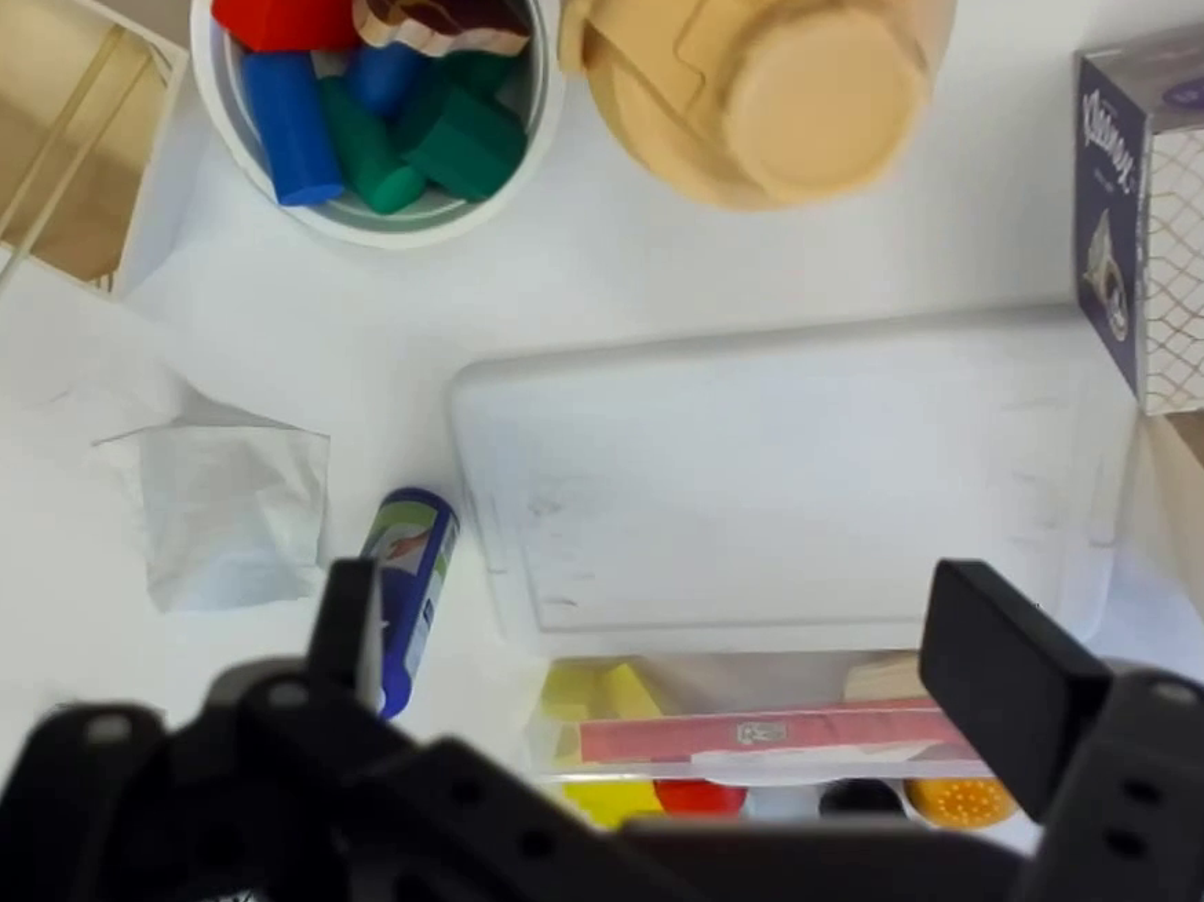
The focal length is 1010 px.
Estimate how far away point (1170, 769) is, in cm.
9.4
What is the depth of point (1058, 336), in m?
0.46
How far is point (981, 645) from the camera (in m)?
0.14
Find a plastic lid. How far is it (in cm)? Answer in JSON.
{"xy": [783, 495], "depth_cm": 53.5}
